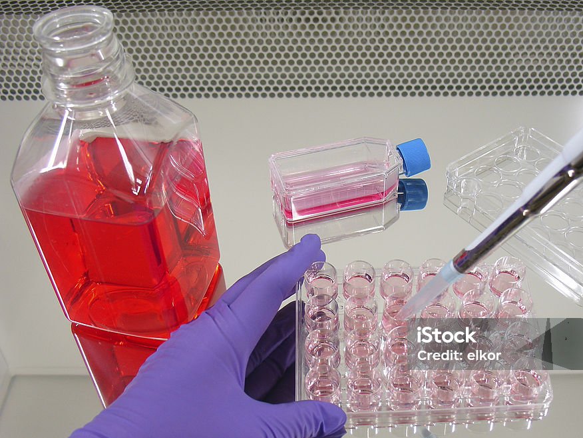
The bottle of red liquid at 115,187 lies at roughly 422 mm from the camera.
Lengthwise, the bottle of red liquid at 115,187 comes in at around 159 mm.
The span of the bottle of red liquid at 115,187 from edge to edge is 87 mm.
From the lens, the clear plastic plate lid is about 516 mm away.
